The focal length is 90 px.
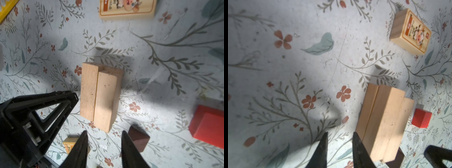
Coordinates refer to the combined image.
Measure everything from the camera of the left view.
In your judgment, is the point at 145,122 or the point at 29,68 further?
the point at 29,68

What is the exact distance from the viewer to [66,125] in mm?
207

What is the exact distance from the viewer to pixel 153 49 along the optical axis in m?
0.109

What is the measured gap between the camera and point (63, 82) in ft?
0.587

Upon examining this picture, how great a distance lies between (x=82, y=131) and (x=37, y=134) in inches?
3.72

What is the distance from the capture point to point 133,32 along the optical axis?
0.113 m

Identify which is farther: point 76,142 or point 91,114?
point 91,114

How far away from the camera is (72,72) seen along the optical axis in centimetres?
16.4

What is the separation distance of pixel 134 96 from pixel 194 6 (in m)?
0.101

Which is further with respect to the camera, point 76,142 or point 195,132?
point 195,132

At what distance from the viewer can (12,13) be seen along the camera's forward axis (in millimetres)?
191

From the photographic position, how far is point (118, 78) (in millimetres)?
109

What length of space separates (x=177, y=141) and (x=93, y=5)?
19.5 cm

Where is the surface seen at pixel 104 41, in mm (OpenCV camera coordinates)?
(-11, -54, 129)

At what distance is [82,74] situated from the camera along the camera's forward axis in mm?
120

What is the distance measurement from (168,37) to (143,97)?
6.9 cm

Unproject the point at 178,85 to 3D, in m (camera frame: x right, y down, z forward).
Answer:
(0.072, 0.001, 0.109)
